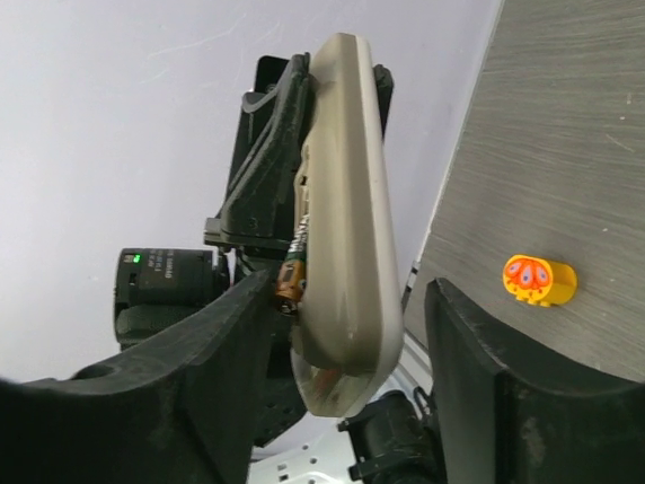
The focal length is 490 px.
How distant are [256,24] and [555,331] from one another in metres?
0.50

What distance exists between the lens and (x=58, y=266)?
647mm

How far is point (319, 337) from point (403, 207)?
0.65 m

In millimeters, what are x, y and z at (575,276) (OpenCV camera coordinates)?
(233, 32, 431)

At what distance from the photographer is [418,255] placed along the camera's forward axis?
2.401 ft

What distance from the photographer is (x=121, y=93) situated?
0.60 meters

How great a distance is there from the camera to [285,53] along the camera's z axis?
637mm

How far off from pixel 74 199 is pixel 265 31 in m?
0.32

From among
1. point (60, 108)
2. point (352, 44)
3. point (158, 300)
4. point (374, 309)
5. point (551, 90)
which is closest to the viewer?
point (374, 309)

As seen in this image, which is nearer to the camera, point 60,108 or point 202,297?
point 202,297

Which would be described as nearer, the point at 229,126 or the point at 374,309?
the point at 374,309

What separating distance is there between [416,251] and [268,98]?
1.850 feet

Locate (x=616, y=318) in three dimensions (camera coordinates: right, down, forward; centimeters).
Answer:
(24.4, 6.4, 38.6)

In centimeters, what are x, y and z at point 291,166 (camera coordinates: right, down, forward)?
(-1.1, -2.9, 18.6)

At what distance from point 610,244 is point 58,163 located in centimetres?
61.4

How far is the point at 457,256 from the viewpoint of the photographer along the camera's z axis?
60.7cm

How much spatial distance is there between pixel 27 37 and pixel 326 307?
60.6 cm

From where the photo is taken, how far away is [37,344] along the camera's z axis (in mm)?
670

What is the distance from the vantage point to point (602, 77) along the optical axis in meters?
0.44

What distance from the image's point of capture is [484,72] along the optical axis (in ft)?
2.05

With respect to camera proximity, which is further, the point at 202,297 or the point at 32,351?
the point at 32,351

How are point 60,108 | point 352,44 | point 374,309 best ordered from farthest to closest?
point 60,108
point 352,44
point 374,309

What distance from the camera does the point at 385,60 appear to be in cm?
67.1
